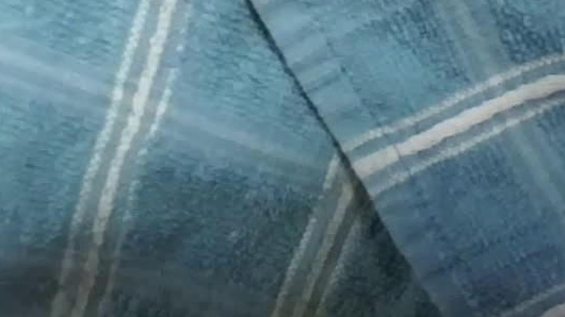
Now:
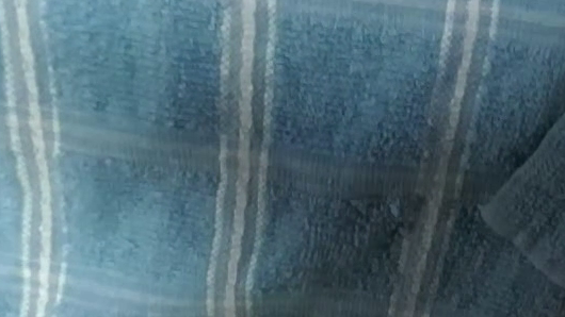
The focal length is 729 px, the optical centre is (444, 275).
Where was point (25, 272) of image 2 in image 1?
[116, 95]
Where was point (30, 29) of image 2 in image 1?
out of view
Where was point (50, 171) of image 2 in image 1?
out of view
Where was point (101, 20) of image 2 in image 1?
out of view
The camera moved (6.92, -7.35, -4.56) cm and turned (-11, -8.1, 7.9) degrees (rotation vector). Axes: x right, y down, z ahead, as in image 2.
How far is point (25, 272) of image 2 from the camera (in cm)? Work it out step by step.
Same point in image 1: (116, 95)
Lens distortion: small
Without the rotation = (116, 95) rotated by (11, 8.1, -7.9) degrees = (187, -6)
Disparity in y = -6 − 272 = -278 px
Pixels from centre = -6 − 275 = -281 px
Depth = (focal length × move down − pixels from centre × move ahead) ÷ disparity = (729 × (-7.35) − (-281) × (-4.56)) ÷ (-278) = (-5358.15 − 1281.36) ÷ (-278) = -6639.51 ÷ (-278) = 23.9 cm
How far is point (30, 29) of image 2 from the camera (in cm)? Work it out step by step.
Same point in image 1: out of view, so can't triangulate
Depth ≈ 20.1 cm
